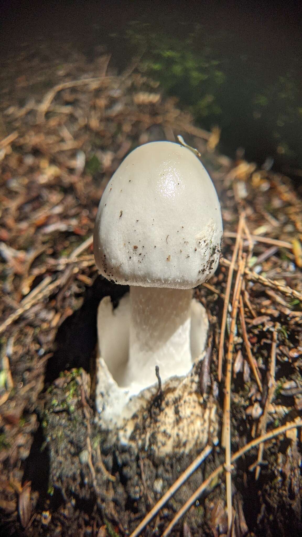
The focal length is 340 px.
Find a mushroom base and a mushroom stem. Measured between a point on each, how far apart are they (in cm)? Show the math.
Mushroom base: pixel (149, 400), depth ~ 12.5 cm
Mushroom stem: pixel (158, 336), depth ~ 13.5 cm
Gap in the image plane ~ 2.2 cm
Depth gap = 13.5 - 12.5 = 1.0 cm
Straight-line distance = sqrt(gap in the image plane**2 + depth gap**2) = sqrt(2.2**2 + 1.0**2) = 2.4 cm
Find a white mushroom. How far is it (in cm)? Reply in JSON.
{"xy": [158, 255], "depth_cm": 10.0}
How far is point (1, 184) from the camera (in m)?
0.20
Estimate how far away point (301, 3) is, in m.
0.09
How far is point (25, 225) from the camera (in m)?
0.19
